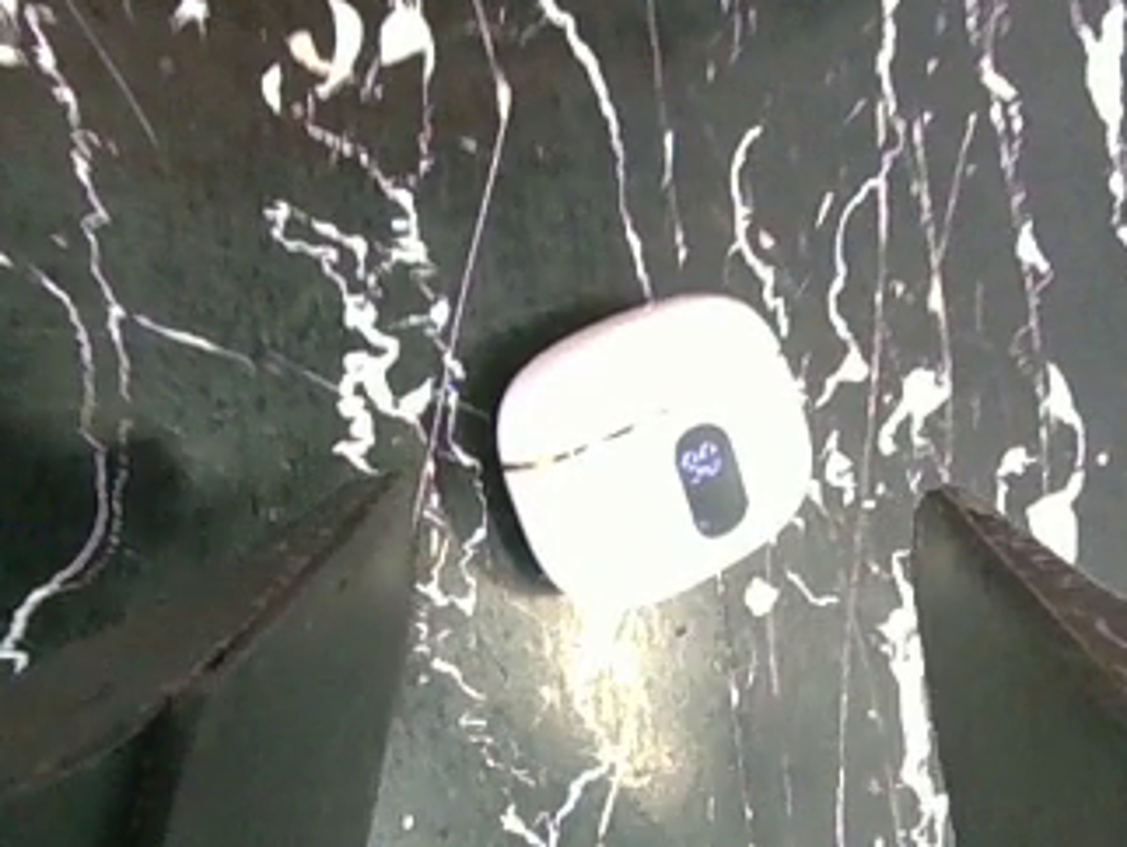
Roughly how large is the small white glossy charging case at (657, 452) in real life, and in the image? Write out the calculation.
True span ≈ 4.4 cm
Edges: (594, 326), (716, 570)
Span in pixels = √((716 - 594)² + (570 - 326)²) = 273 px
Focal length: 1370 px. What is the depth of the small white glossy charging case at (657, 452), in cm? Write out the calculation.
Depth = focal length · true span / span in pixels = 1370 · 4.4 / 273 = 22.1 cm
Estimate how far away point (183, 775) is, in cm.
8.0
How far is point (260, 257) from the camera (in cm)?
20.7
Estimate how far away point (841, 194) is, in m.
0.271
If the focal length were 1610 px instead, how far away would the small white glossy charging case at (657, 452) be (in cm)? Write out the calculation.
Depth = focal length · true span / span in pixels = 1610 · 4.4 / 273 = 25.9 cm
